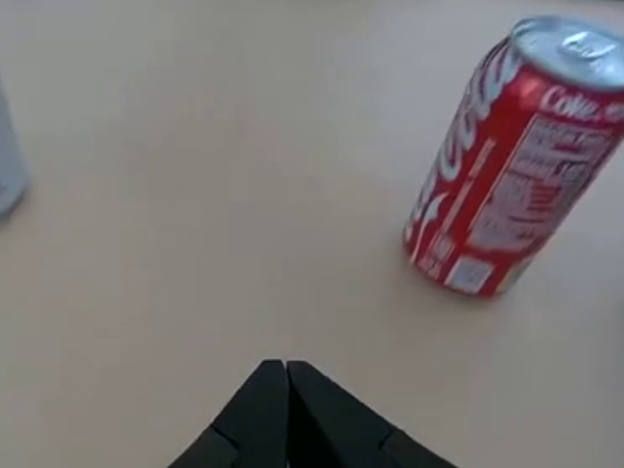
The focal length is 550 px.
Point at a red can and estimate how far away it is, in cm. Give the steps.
Pixel: (525, 155)
Edge pixels: (459, 106), (579, 197)
Size in the image = √((579 - 459)² + (197 - 106)²) = 151 px
True size ≈ 6.4 cm
Depth = focal length · true size / size in the image = 550 · 6.4 / 151 = 23.3 cm
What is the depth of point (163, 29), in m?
0.446
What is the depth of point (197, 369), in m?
0.247
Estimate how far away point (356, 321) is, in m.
0.273
